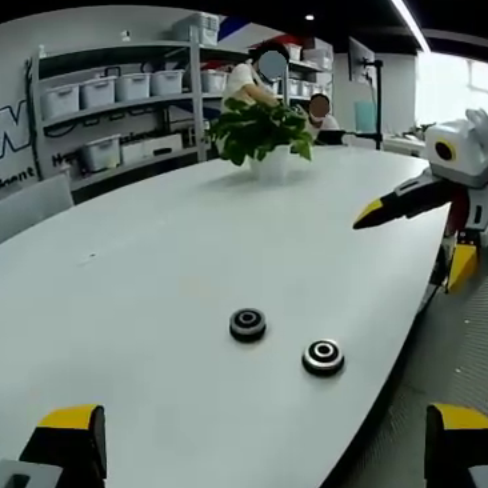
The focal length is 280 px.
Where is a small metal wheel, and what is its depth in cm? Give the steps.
Pixel: (323, 356)
Opposite edges: (304, 367), (339, 350)
Apparent size = √((339 - 304)² + (367 - 350)²) = 39 px
True size ≈ 4.0 cm
Depth = focal length · true size / apparent size = 280 · 4.0 / 39 = 28.7 cm
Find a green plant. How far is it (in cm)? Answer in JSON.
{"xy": [258, 128], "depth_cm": 81.2}
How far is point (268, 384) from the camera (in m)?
0.27
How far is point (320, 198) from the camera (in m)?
0.76
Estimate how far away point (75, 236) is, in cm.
64.6
